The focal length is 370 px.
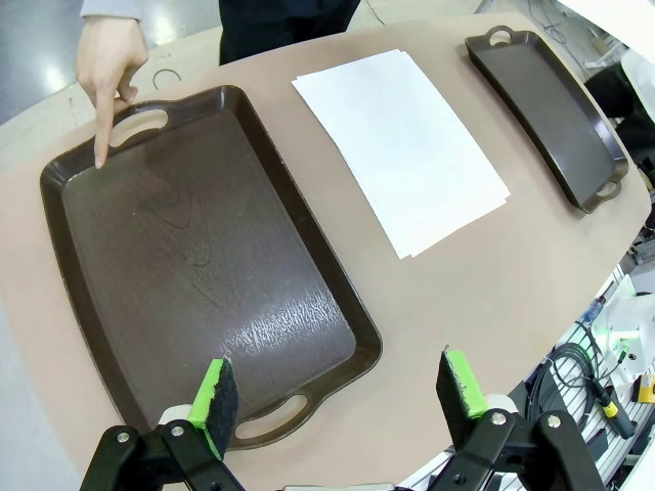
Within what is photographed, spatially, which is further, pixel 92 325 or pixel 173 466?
pixel 92 325

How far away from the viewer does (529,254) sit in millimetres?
501

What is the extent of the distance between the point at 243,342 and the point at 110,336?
0.15 meters

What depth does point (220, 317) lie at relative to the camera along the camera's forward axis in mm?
382

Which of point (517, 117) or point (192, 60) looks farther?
point (192, 60)

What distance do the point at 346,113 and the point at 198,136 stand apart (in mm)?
205

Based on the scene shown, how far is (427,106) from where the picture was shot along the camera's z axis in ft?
1.75

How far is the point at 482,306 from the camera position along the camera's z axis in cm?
45.9

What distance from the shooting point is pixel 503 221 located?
0.50 meters

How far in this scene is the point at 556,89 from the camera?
63.8 cm

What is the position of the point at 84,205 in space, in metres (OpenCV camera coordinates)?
(-0.291, -0.053, 0.378)

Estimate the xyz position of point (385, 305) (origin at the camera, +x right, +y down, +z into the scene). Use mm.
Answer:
(70, 67, 431)

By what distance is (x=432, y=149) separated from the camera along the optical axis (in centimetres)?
51.0

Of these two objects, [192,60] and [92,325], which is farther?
[192,60]

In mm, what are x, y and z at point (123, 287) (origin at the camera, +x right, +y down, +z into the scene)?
(-224, 43, 366)

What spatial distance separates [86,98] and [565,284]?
5.966 ft

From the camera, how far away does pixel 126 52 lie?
11.96 inches

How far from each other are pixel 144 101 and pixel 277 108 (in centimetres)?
17.7

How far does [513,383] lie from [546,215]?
0.28 meters

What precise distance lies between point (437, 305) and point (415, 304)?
3.2cm

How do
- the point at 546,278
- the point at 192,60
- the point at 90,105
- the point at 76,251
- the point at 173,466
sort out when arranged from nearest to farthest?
the point at 173,466
the point at 76,251
the point at 546,278
the point at 90,105
the point at 192,60

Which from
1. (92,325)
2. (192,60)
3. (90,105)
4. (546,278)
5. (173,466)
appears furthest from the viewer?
(192,60)

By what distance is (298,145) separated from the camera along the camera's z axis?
0.46 metres
